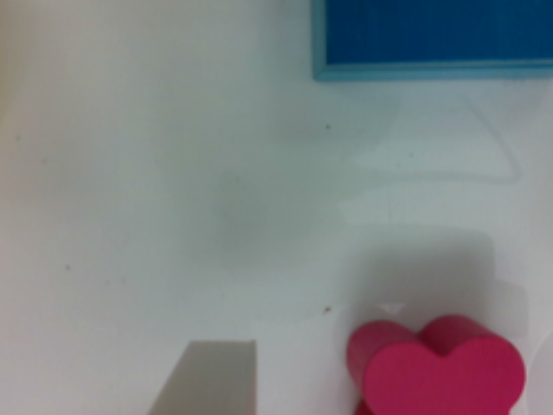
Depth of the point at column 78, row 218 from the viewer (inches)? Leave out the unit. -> 6.8
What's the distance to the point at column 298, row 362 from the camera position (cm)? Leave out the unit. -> 17.6
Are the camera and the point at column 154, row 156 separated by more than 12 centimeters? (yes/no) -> Yes.
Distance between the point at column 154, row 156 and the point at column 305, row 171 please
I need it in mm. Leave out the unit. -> 38
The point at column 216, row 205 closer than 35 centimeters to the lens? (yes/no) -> Yes.
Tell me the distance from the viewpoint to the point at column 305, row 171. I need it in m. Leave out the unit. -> 0.175
